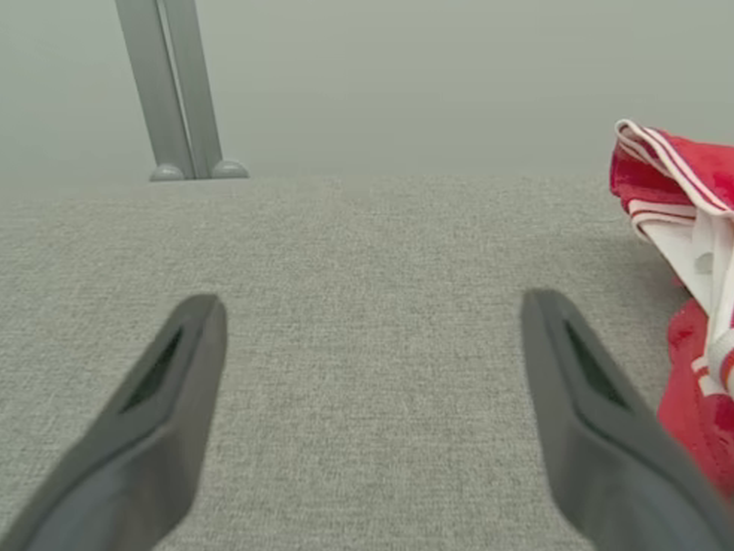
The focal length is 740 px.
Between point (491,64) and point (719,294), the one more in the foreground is point (719,294).
